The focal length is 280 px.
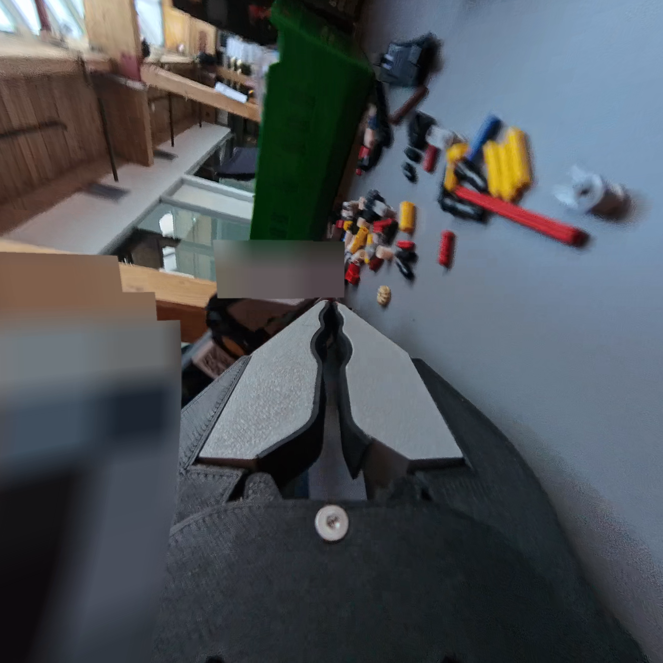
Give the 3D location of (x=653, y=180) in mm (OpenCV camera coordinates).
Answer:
(73, -34, 63)

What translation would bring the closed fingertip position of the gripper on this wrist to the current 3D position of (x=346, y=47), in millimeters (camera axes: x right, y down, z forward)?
(16, -296, 150)

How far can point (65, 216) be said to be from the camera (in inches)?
122.82

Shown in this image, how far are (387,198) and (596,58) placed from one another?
134mm

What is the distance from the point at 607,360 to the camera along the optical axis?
6.7 centimetres

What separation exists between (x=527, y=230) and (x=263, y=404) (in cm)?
10.1

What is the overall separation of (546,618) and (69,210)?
4.65m

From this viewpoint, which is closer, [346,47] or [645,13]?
[645,13]

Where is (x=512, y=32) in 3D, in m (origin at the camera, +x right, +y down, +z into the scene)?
(0.073, -0.120, 0.112)

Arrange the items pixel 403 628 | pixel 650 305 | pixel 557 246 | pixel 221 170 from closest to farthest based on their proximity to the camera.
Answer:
pixel 403 628 → pixel 650 305 → pixel 557 246 → pixel 221 170

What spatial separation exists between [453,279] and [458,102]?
0.311ft

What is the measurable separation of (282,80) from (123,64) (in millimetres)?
5658

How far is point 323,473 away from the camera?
0.24 metres

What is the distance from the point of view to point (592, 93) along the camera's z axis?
79 millimetres

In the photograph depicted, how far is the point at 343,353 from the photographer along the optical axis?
0.362ft

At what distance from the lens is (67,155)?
141.00 inches

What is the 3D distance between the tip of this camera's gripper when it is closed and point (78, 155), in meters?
5.52

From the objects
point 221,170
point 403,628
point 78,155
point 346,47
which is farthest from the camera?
point 78,155

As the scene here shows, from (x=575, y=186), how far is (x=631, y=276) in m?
0.03

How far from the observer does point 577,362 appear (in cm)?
7.3

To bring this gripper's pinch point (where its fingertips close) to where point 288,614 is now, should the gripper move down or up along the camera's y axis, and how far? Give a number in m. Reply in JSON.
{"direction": "down", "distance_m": 0.055}

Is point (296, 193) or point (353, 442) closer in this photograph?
point (353, 442)

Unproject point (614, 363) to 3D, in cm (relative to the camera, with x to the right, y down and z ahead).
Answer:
(6.7, 0.8, 6.5)

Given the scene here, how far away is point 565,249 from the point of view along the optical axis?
0.08m

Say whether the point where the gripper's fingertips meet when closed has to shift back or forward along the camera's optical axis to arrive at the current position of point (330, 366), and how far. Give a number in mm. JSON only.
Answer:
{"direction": "forward", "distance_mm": 124}

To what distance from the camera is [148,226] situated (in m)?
3.68
